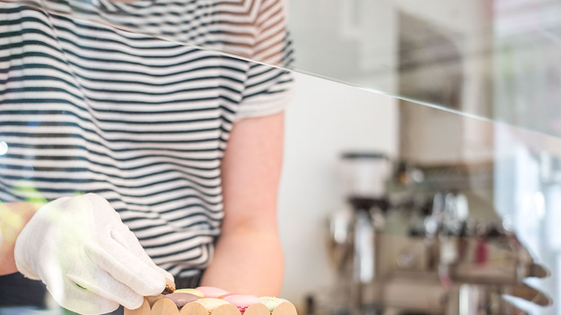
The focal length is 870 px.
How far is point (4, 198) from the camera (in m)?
0.872
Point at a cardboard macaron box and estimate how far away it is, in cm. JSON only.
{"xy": [215, 314], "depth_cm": 83.6}
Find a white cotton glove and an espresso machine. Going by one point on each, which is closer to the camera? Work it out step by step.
White cotton glove: pixel (86, 257), depth ~ 82.9 cm
Espresso machine: pixel (426, 248), depth ~ 292.1 cm
Comparison: 82.9 < 292.1
Closer to the camera: white cotton glove
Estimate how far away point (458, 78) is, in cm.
276.8
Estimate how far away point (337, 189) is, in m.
2.939
